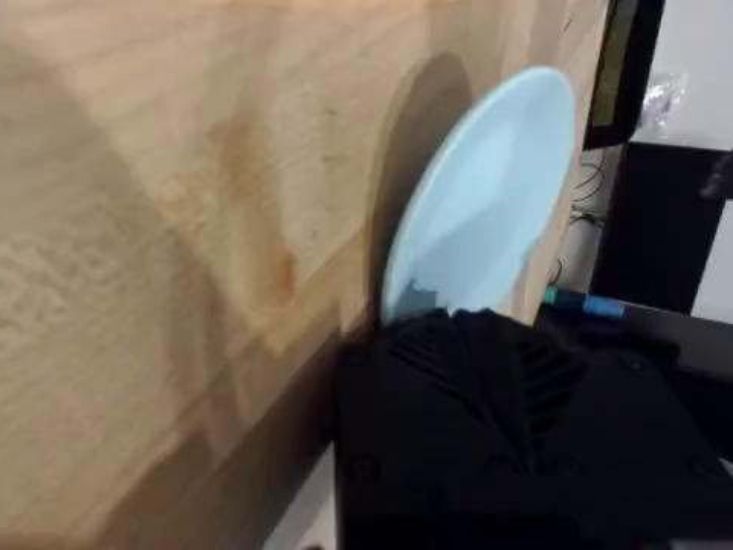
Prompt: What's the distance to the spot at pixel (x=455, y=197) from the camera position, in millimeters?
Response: Approximately 192 millimeters.

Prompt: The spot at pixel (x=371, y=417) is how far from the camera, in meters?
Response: I'd estimate 0.137 meters.

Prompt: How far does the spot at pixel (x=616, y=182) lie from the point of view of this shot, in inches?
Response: That's 85.3 inches.

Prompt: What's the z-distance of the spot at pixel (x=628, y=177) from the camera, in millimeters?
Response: The depth is 2132 millimeters.

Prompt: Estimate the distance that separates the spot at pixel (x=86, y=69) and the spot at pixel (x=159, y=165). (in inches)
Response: Roughly 0.7 inches.

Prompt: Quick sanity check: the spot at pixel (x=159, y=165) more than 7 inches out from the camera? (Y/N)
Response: N

